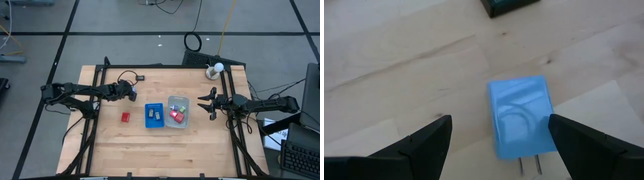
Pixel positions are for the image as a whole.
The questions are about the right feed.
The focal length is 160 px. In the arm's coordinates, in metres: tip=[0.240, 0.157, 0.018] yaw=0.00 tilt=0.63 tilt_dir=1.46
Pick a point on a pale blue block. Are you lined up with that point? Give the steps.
Pale blue block: pixel (522, 116)
Going straight down, the gripper lands at: (499, 120)
Offset right in the image ≈ 0.016 m
Offset up in the image ≈ 0.003 m
Image right, in the arm's axes = (cos(yaw), sin(yaw)) = (cos(0.00), sin(0.00)) = (1.000, 0.000)
Image up, in the arm's axes = (-sin(yaw), cos(yaw)) = (0.000, 1.000)
Move = offset right × image right + offset up × image up = 0.016 × (1.000, 0.000) + 0.003 × (0.000, 1.000) = (0.016, 0.003) m
Target = tip + move = (0.240, 0.157) + (0.016, 0.003) = (0.256, 0.160) m
Distance to move = √(0.016² + 0.003²) = 0.016 m
Lined up (within 0.02 m)? 0.016 < 0.02, so yes
